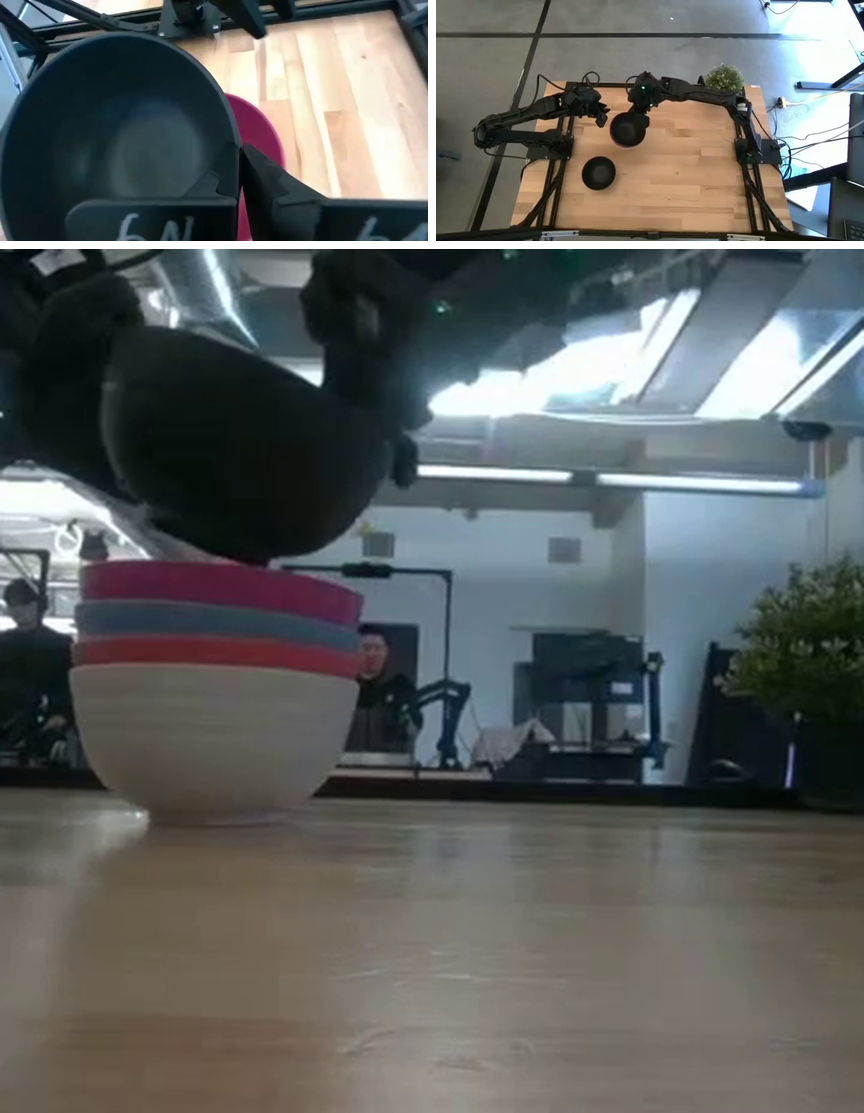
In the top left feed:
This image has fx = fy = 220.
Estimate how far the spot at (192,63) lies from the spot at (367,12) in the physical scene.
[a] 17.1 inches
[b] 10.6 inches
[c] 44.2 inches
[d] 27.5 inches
a
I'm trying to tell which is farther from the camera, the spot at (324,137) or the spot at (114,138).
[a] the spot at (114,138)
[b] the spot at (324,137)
b
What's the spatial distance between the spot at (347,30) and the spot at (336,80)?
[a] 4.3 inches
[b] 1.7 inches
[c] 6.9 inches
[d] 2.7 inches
a
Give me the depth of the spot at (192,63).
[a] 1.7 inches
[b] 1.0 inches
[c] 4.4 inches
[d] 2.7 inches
c
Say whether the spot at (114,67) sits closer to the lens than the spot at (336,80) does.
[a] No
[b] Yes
b
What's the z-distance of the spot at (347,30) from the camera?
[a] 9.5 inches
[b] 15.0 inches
b
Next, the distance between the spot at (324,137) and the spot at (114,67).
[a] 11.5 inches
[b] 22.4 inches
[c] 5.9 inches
a
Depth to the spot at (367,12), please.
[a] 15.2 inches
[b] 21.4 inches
a
